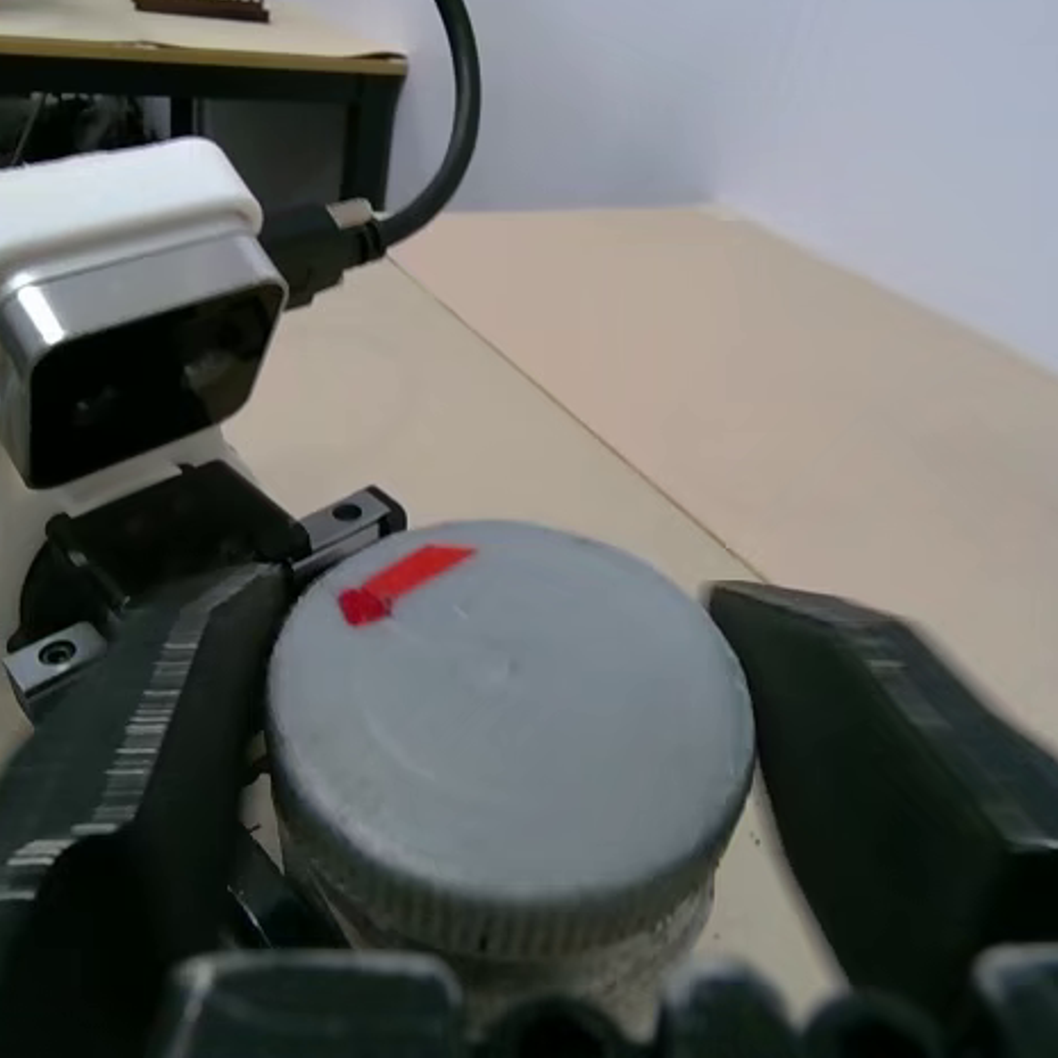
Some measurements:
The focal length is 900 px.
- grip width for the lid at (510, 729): 4.5 centimeters
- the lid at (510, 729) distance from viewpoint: 8.4 centimeters
